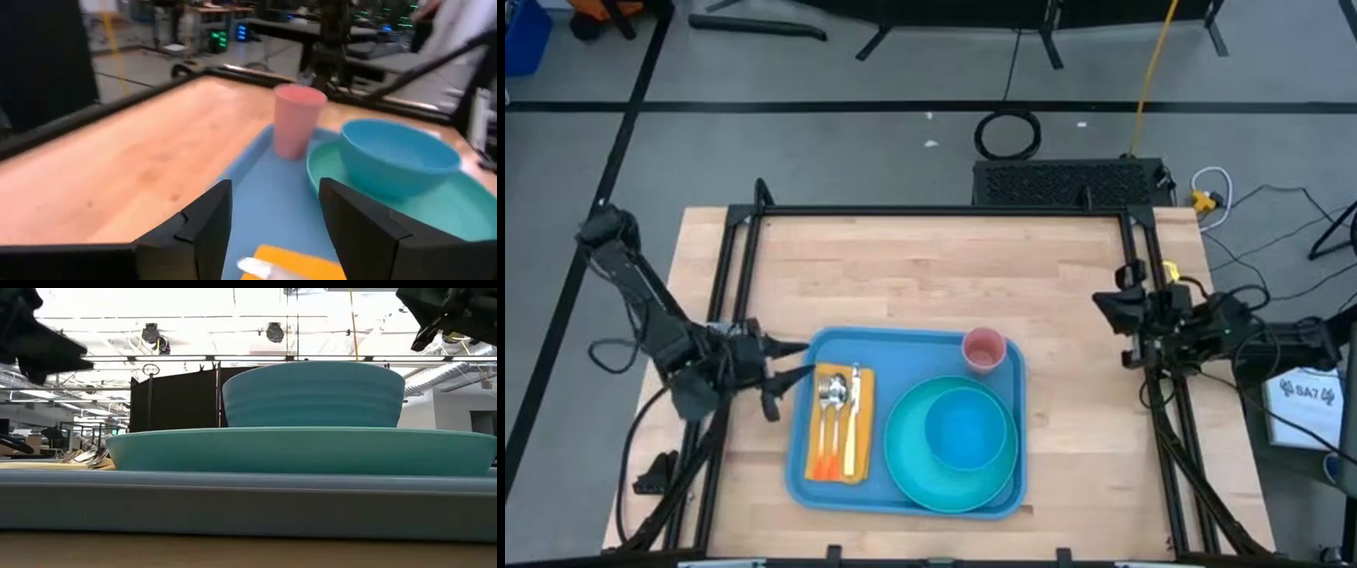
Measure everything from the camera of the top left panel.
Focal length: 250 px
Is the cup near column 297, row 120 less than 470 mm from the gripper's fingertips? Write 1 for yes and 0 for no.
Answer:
1
